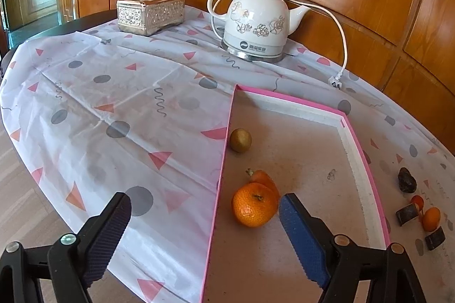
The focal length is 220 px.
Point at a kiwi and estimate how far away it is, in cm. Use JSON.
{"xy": [240, 140], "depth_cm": 23.3}
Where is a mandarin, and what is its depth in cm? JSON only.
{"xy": [254, 205], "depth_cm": 16.3}
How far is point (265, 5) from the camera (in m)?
0.38
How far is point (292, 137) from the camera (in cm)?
27.7
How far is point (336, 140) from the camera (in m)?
0.28
